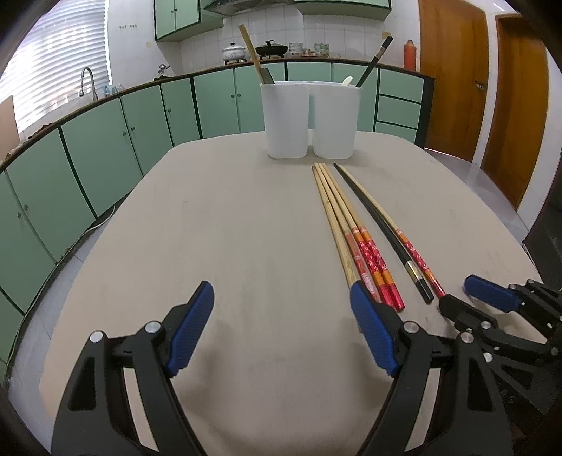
Input: Point to the beige table. Write NOT_FOUND for anything that's not in the picture.
Output: (246, 228)
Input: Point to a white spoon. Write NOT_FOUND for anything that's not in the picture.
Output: NOT_FOUND
Input: If you measured straight from the spot at (145, 167) to the spot at (122, 169) with a ruler, what would you get? (Unit: cm) A rough figure will do. Digits only.
Output: 22
